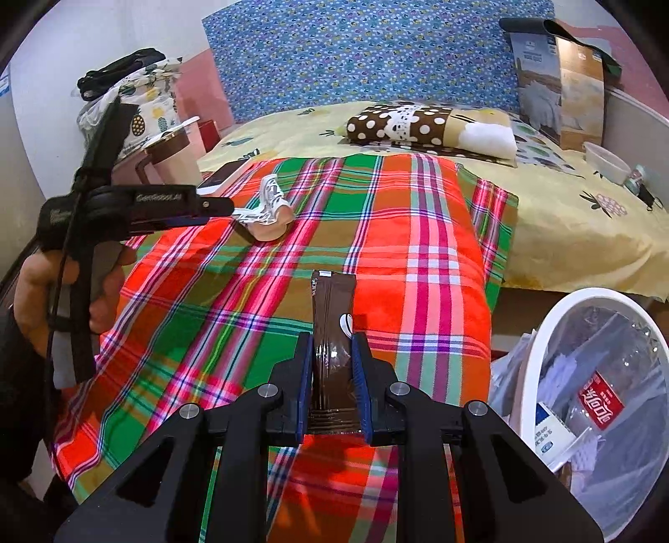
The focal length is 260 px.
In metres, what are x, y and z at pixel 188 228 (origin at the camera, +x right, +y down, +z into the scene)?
(-0.198, -0.070, 0.326)

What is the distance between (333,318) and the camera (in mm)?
129

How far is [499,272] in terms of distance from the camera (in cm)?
32.6

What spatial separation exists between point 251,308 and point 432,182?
25.4cm

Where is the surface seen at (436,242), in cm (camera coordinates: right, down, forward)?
(9.3, -3.0, 20.6)

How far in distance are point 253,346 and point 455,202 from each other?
0.846 ft

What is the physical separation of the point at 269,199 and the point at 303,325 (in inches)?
5.84

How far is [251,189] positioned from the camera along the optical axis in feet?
1.178

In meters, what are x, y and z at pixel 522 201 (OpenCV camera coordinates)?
(0.372, -0.144, 0.373)

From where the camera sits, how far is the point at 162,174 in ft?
1.238

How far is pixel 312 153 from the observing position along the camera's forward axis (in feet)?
2.220

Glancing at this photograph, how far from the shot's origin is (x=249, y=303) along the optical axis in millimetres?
206

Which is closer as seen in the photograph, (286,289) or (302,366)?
(302,366)

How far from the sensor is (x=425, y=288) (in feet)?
0.589

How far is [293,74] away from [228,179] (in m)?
1.111

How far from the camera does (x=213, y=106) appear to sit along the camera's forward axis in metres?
1.221

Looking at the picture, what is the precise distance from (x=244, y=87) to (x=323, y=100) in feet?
1.588

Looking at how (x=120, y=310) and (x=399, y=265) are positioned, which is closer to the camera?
(x=399, y=265)

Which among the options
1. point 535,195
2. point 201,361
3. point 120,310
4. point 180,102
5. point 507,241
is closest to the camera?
point 201,361

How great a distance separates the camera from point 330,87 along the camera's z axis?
3.537 feet

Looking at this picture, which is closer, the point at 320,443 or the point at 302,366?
the point at 302,366

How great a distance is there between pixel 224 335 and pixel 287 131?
983mm

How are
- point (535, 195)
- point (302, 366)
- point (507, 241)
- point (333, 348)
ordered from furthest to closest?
1. point (535, 195)
2. point (507, 241)
3. point (333, 348)
4. point (302, 366)
